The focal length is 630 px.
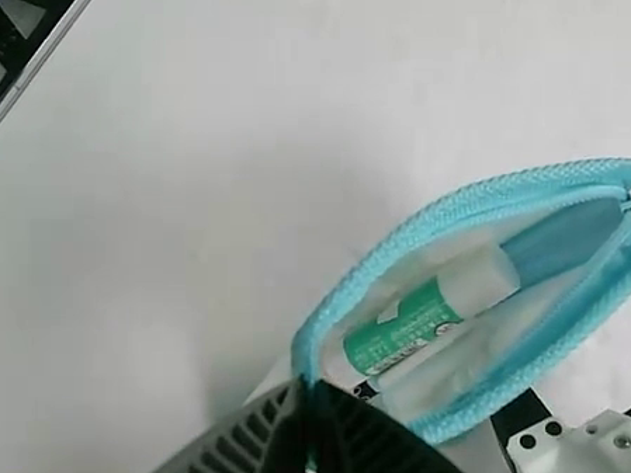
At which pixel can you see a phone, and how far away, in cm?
(0, 27), 37.0 cm

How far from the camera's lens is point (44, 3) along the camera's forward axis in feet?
1.211

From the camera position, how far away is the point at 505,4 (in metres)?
0.330

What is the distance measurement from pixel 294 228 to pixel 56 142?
13.8 centimetres

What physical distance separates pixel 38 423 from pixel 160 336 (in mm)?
72

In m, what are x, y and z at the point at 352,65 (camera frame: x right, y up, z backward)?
(0.019, 0.089, -0.334)

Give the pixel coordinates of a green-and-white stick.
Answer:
(429, 326)

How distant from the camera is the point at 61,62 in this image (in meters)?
0.360

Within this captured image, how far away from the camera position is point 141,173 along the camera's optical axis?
1.107ft

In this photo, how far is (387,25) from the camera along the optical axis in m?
0.337

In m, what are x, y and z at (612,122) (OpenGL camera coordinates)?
(0.145, 0.056, -0.308)

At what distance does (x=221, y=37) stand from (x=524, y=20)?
15.9cm

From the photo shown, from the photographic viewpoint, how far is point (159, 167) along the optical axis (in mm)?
337

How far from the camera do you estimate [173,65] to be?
34.9cm

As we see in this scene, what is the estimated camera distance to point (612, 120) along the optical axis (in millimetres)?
309

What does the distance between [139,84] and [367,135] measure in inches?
4.98
